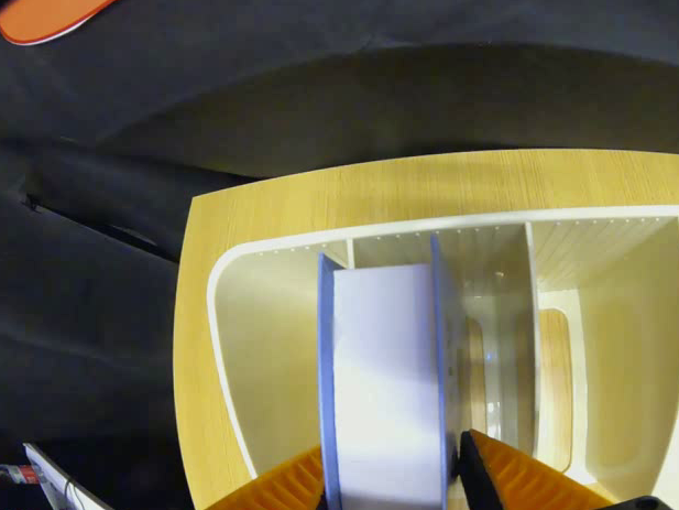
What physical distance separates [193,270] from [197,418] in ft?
0.71

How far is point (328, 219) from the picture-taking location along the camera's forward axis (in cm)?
38.2

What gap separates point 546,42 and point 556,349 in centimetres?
29.0

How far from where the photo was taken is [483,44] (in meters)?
0.19

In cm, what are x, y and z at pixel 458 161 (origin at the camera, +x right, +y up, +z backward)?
(12.2, 11.7, -34.7)

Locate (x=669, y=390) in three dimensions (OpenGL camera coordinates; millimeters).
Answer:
(180, -82, -114)

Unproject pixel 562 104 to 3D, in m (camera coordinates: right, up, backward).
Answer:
(0.178, 0.155, -0.228)

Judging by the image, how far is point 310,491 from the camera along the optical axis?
79 millimetres

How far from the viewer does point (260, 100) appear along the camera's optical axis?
0.28m

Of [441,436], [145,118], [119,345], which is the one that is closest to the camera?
[441,436]

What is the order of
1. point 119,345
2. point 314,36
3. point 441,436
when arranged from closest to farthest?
point 441,436
point 314,36
point 119,345

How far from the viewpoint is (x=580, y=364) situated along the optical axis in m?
0.24

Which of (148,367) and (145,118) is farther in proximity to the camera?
(148,367)

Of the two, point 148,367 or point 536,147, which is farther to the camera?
point 148,367

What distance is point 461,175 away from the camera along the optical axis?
343mm

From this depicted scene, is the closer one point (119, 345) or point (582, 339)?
point (582, 339)

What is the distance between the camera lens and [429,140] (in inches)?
12.70

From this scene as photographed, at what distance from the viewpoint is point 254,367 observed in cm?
19.1

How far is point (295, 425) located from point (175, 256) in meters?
0.60

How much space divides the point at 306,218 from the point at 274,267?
20.7 cm

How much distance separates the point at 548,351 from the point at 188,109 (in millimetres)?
417

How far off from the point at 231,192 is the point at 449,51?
0.34 m

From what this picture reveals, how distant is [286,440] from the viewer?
18.8 centimetres
